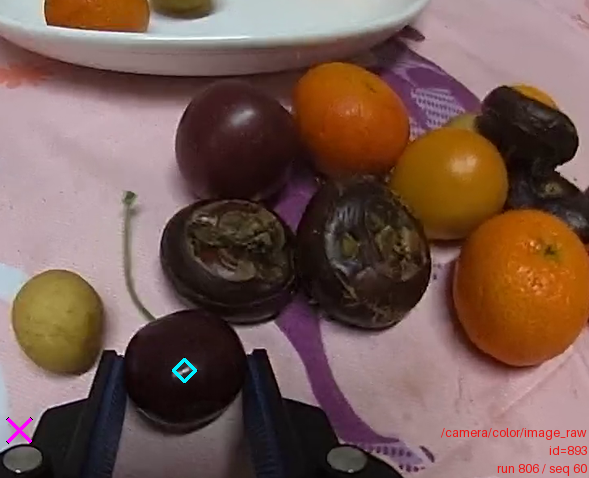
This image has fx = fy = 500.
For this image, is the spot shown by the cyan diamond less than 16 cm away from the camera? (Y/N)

Y.

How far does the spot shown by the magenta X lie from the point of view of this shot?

About 10.4 cm.

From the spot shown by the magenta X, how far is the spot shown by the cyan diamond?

About 4.8 cm.

